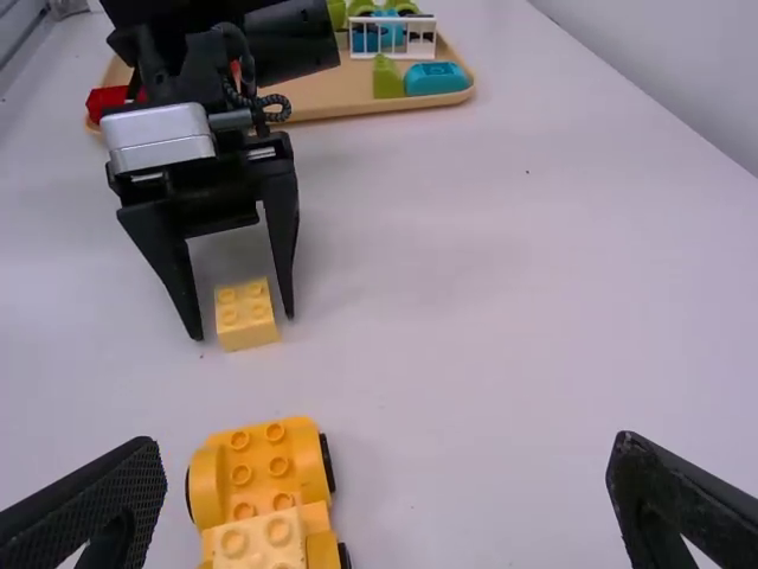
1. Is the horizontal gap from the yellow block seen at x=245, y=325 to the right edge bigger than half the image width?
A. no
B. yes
B
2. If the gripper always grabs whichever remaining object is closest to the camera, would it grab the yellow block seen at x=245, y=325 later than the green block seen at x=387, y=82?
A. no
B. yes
A
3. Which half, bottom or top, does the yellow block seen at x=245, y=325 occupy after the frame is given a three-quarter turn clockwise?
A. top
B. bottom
B
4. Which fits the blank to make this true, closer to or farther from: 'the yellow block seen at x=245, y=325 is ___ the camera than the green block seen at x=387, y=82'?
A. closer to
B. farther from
A
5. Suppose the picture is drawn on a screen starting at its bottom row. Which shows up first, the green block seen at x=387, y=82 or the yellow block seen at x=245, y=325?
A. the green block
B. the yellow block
B
